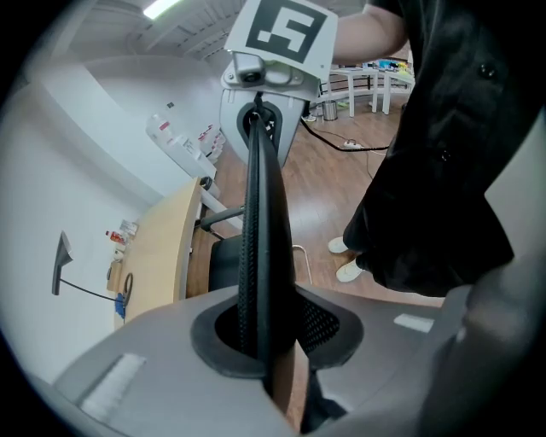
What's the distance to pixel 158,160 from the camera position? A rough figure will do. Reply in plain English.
The estimated depth of pixel 158,160 from the camera is 1.1 m.

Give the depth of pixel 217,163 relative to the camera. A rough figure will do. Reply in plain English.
Along the camera's viewing axis, pixel 217,163 is 2.3 m out.

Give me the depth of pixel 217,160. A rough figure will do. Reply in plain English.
The distance from the camera to pixel 217,160 comes out to 2.4 m.

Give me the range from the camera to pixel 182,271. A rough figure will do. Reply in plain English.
The distance from the camera to pixel 182,271 is 0.4 m.

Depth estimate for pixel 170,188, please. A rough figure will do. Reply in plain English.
Pixel 170,188 lies at roughly 1.2 m from the camera.

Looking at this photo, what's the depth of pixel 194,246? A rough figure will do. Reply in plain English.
The image puts pixel 194,246 at a depth of 1.5 m.

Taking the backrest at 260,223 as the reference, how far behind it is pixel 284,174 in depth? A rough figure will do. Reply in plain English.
Relative to the backrest at 260,223, pixel 284,174 is further back by 1.4 m.

